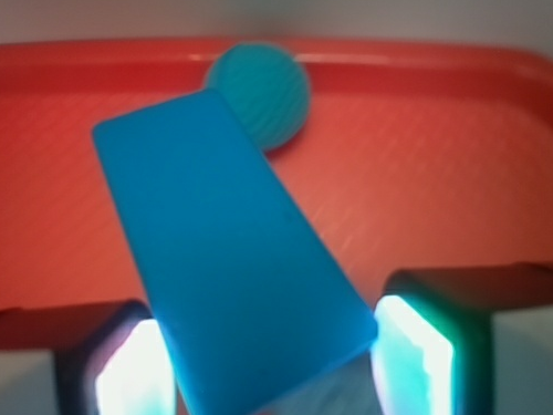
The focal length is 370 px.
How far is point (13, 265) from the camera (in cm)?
15.7
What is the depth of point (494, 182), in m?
0.155
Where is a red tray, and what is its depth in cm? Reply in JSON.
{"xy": [437, 155], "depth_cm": 15.9}
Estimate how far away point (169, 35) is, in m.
0.165
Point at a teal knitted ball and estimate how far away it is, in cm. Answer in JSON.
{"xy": [260, 80], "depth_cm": 13.8}
